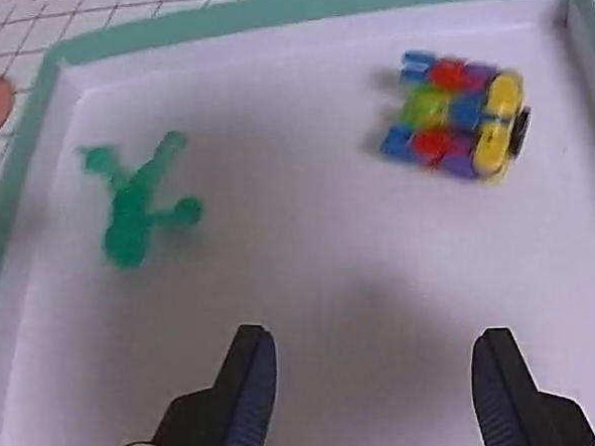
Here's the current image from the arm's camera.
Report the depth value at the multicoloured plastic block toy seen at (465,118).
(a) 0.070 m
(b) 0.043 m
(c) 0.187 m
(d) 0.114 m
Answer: c
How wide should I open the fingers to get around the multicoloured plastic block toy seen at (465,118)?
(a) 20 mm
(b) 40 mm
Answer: b
